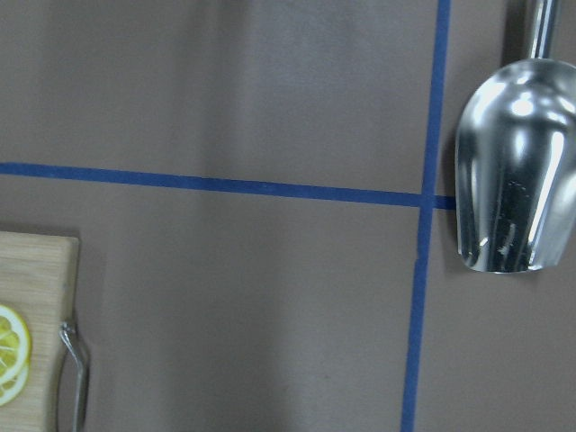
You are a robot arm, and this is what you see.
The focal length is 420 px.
From where the picture was taken, point (181, 220) is about 0.319 meters away.
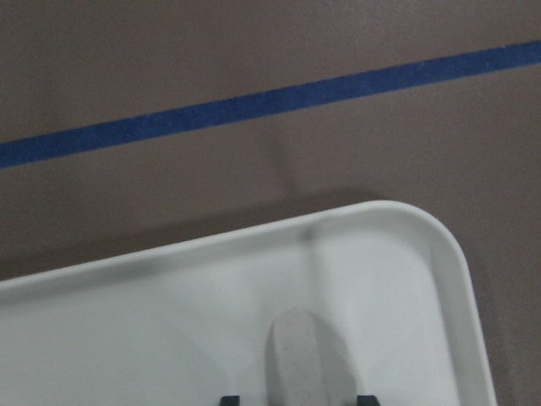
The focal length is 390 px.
From where the picture was taken, point (286, 82) is about 0.162 meters away.
